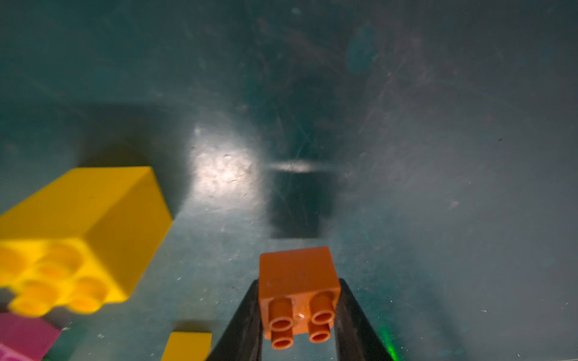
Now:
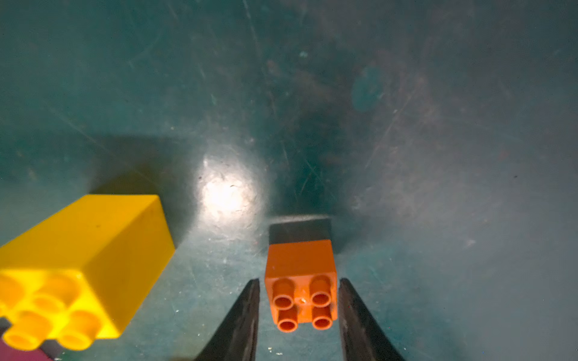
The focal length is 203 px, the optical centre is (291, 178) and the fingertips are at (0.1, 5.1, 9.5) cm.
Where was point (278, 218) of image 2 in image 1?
[274, 187]
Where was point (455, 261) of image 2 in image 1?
[439, 221]
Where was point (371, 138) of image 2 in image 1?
[365, 102]
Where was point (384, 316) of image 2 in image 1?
[373, 274]
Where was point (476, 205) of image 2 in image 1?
[462, 168]
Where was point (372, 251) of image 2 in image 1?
[363, 215]
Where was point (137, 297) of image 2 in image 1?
[141, 264]
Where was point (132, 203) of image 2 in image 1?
[124, 175]
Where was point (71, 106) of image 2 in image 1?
[45, 70]
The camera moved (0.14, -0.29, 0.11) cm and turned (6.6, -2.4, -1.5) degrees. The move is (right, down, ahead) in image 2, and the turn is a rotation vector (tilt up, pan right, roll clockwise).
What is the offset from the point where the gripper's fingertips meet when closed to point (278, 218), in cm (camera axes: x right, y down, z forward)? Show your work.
In image 1: (274, 187)
Lens distortion: small
With the camera's turn undone = (274, 187) rotated by (-6.6, 2.4, 1.5) degrees = (282, 210)
Shift in y = 210 - 218 = -8 px, too small to triangulate
Estimated depth ≈ 9.9 cm
Right of the camera = (x - centre x) · depth / focal length = (278 - 291) · 9.9 / 203 = -0.6 cm
Down from the camera = (y - centre y) · depth / focal length = (218 - 178) · 9.9 / 203 = 2.0 cm
Offset = (right, down, depth) - fingertips = (-0.6, 2.0, 9.9) - (0.1, 5.1, 9.5) = (-0.7, -3.1, 0.4) cm
Would closing now pinch that exact spot? no
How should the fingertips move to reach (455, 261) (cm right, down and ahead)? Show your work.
In image 1: (439, 221)
Lens distortion: small
With the camera's turn undone = (439, 221) rotated by (-6.6, 2.4, 1.5) degrees = (456, 252)
Shift in y = 252 - 261 = -9 px, too small to triangulate
Estimated depth ≈ 11.3 cm
Right of the camera ≈ 9.1 cm
Down from the camera ≈ 4.4 cm
Offset = (right, down, depth) - fingertips = (9.1, 4.4, 11.3) - (0.1, 5.1, 9.5) = (9.0, -0.7, 1.8) cm
Would closing now pinch that exact spot? no
